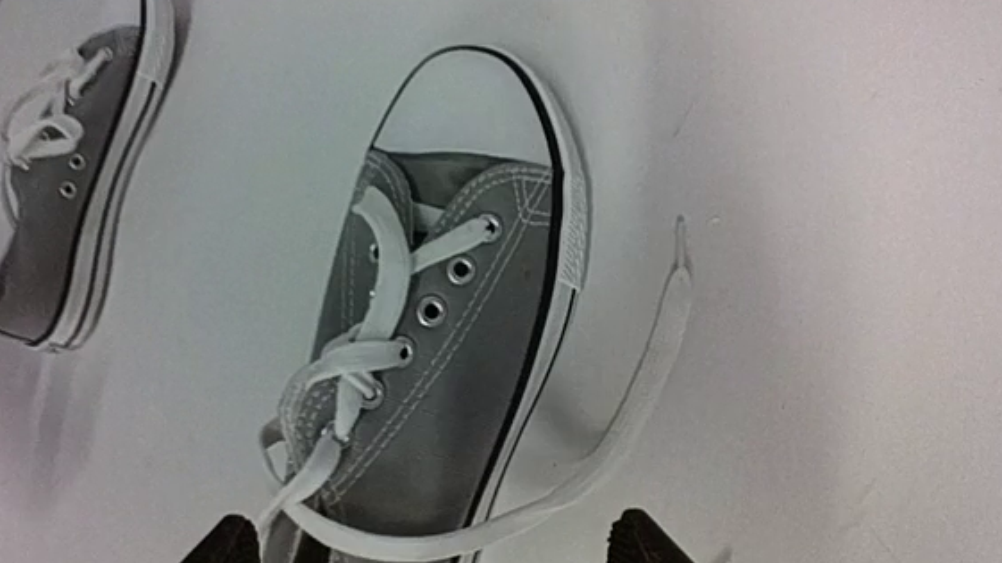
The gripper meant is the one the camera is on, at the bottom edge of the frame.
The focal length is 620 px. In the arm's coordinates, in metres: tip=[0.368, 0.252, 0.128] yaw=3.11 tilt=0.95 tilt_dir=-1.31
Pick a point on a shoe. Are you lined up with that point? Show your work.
Shoe: at (74, 133)
Spot straight below the gripper: (572, 511)
Error right in the picture ≈ -0.235 m
Error up in the picture ≈ 0.179 m
Picture right, in the arm's axes = (cos(yaw), sin(yaw)) = (cos(3.11), sin(3.11)) = (-1.000, 0.032)
Picture up, in the arm's axes = (-sin(yaw), cos(yaw)) = (-0.032, -1.000)
Move = error right × picture right + error up × picture up = -0.235 × (-1.000, 0.032) + 0.179 × (-0.032, -1.000) = (0.229, -0.187) m
Goal = tip + move = (0.368, 0.252) + (0.229, -0.187) = (0.597, 0.065) m
Length of the move = √(0.229² + (-0.187)²) = 0.296 m
Lined up (within 0.02 m)? 0.296 ≥ 0.02, so no
